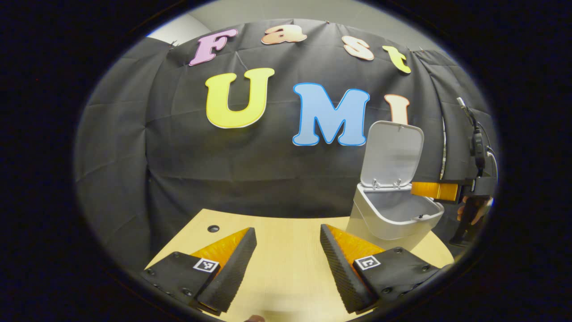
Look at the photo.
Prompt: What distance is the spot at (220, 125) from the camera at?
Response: 60.2 cm

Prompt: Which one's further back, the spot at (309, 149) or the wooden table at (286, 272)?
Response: the spot at (309, 149)

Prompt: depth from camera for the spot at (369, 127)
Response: 64.0 cm

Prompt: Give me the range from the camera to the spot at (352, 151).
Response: 66.8 cm

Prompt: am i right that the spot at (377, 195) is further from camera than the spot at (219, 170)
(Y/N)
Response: N

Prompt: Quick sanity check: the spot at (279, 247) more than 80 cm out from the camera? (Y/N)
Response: N

